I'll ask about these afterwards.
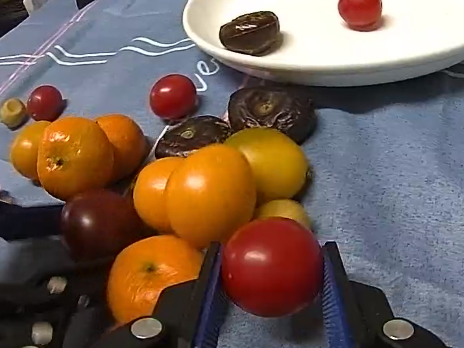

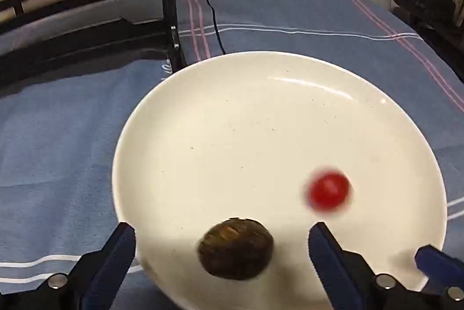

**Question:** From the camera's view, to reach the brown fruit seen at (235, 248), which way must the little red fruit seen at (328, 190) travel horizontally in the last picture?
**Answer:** Left.

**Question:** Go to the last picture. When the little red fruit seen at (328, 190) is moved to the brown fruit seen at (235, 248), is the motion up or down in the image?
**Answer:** Down.

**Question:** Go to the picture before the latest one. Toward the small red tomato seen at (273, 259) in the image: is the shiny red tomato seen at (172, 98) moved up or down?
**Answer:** Down.

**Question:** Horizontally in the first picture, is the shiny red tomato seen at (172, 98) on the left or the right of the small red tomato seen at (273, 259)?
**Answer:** Left.

